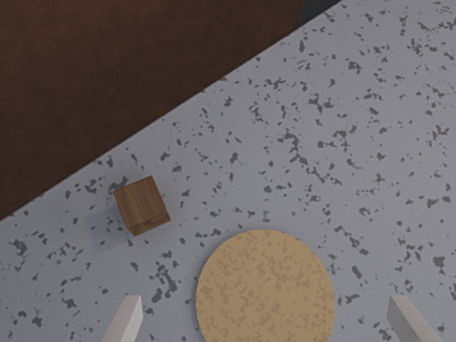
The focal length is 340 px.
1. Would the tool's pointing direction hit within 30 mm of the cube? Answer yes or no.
no
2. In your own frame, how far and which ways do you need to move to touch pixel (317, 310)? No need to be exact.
right 42 mm, down 61 mm, forward 73 mm
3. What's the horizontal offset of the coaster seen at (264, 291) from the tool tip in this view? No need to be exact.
right 8 mm
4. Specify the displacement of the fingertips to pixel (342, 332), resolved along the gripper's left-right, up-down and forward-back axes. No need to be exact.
right 59 mm, down 74 mm, forward 69 mm
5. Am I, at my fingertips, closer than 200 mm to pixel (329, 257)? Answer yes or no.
yes
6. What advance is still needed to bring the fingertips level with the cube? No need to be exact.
about 87 mm
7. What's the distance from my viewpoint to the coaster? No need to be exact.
about 225 mm
